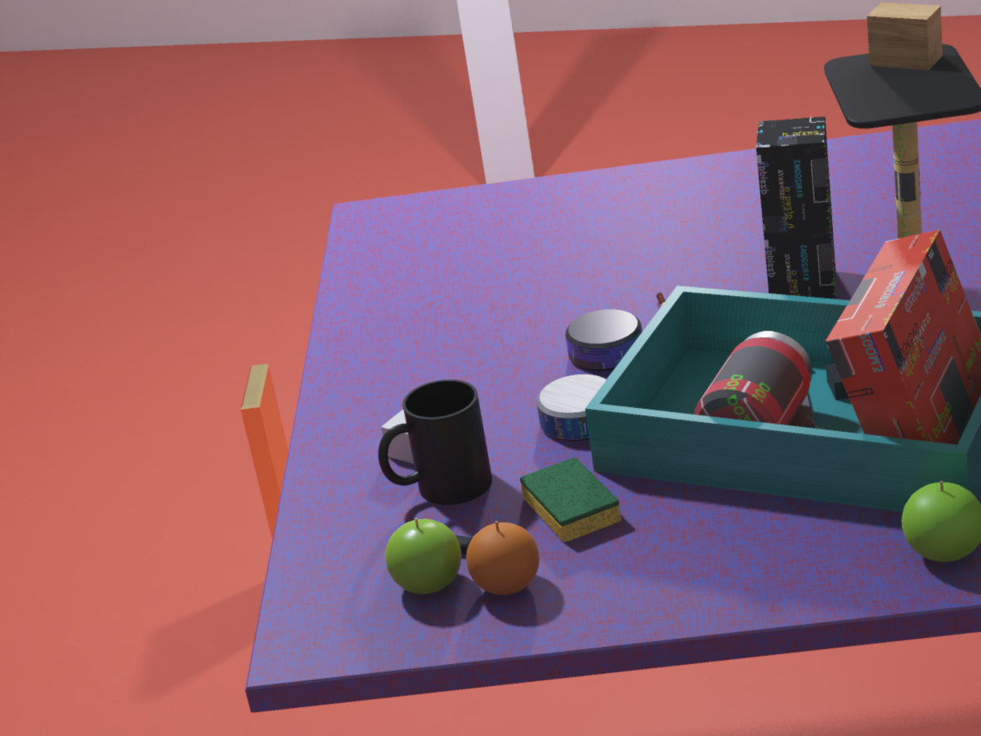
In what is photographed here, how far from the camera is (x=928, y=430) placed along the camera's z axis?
184.8 cm

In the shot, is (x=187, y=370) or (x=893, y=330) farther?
(x=187, y=370)

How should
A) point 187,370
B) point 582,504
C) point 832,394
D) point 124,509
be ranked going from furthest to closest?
point 187,370, point 124,509, point 832,394, point 582,504

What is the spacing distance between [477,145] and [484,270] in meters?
2.620

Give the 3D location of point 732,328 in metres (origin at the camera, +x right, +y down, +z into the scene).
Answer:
(0.262, -0.043, 2.148)

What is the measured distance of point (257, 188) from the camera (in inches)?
196.34

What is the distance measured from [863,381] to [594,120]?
3272 millimetres

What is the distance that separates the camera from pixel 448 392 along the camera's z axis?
79.05 inches

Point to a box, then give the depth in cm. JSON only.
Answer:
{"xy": [796, 207], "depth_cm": 218.7}

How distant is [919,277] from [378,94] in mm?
3669

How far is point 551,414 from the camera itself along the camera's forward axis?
2.051 m

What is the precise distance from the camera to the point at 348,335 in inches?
92.02

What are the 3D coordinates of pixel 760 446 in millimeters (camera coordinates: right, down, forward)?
(259, 75, 1898)

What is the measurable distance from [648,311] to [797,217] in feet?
0.679

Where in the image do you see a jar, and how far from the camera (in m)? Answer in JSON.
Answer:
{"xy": [760, 381], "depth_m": 1.933}

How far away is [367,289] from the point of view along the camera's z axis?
2.435 m

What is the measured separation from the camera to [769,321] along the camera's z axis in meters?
2.123

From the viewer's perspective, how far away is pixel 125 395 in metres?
4.141
